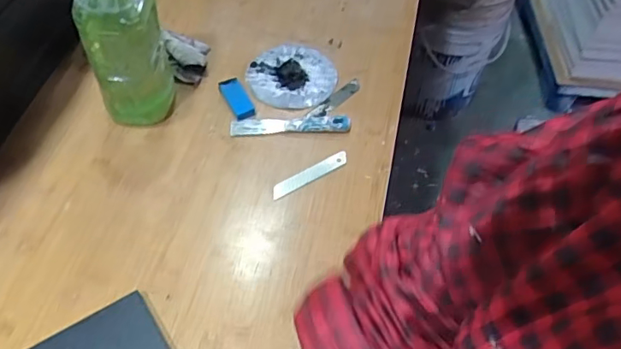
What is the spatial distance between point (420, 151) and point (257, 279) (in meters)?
1.17

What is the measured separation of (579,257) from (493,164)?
9.2 cm

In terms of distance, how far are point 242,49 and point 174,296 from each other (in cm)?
36.6

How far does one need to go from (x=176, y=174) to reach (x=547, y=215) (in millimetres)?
426

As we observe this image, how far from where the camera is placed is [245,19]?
0.77 metres

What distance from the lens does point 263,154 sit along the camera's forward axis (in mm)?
622

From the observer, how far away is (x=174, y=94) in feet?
2.19

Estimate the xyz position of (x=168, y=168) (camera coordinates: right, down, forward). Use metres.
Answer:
(-0.159, -0.007, 0.600)

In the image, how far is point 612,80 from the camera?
166.0 cm

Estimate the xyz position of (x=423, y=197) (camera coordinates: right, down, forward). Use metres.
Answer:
(0.329, 0.066, 1.562)

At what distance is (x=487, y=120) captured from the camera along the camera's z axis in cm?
186.3

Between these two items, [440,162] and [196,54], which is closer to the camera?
[196,54]

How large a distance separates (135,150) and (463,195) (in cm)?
41.6

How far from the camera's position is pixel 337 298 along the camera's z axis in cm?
37.2

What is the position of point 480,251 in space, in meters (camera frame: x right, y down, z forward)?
(0.092, 0.041, 0.290)

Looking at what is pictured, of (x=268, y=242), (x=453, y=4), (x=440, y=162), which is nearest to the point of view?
(x=268, y=242)

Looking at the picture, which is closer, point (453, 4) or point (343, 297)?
point (343, 297)

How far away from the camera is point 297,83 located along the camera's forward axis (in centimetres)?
68.2

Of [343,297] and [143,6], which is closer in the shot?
[343,297]

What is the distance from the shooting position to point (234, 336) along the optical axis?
48.3 centimetres

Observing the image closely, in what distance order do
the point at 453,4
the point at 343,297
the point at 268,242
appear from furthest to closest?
the point at 453,4 > the point at 268,242 > the point at 343,297

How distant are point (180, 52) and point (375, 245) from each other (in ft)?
1.37

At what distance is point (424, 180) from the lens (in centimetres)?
158.7
